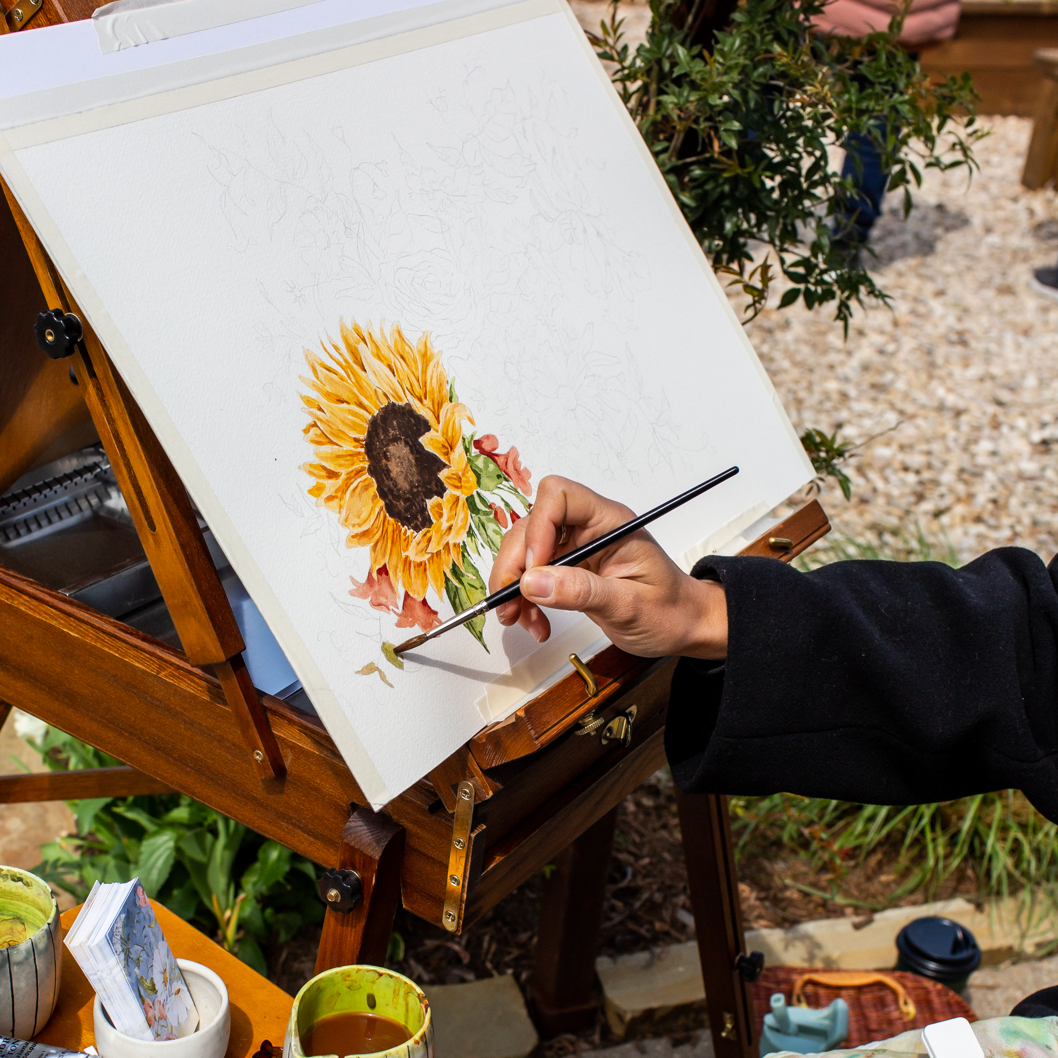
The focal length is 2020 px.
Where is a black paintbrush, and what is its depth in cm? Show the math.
Position in the image: (565, 558)
Opposite edges: (386, 653), (739, 466)
Size in the image = sqrt((739 - 386)^2 + (653 - 466)^2) = 399 px
Real size: about 20.4 cm
Distance from the camera = focal length * real size / size in the image = 2020 * 20.4 / 399 = 103.3 cm
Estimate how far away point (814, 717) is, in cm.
108.6
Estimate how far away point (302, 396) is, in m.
1.033
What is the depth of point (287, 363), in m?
1.033
